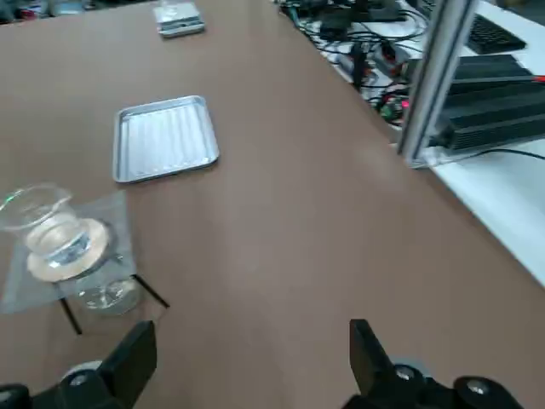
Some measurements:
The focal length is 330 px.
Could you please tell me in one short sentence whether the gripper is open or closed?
The gripper is open.
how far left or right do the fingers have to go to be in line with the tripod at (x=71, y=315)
left by 24.6 centimetres
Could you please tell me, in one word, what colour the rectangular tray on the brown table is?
Silver
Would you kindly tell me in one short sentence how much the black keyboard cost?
I can't tell the keyboard's price from the photo.
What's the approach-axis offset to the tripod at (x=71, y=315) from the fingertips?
24.2 centimetres
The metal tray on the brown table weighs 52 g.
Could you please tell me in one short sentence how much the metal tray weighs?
The metal tray weighs 52 g.
